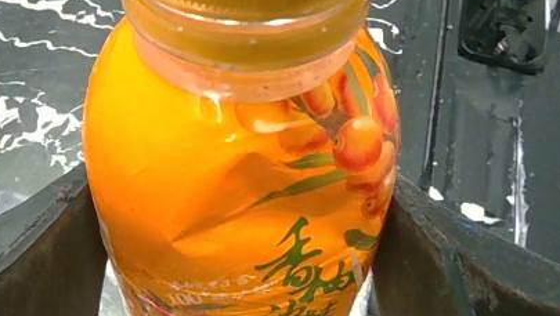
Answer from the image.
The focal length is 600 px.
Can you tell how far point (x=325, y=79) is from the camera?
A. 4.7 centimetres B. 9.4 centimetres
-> B. 9.4 centimetres
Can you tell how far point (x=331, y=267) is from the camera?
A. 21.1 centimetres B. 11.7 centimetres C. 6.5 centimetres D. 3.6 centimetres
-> B. 11.7 centimetres
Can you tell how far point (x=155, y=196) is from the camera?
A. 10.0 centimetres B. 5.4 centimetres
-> A. 10.0 centimetres
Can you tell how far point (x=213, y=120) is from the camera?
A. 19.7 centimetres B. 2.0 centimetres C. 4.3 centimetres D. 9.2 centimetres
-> D. 9.2 centimetres
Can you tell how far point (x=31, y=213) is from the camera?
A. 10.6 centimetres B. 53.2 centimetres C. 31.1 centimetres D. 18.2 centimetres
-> A. 10.6 centimetres
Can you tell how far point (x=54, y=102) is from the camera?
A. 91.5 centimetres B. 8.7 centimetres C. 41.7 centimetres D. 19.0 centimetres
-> C. 41.7 centimetres
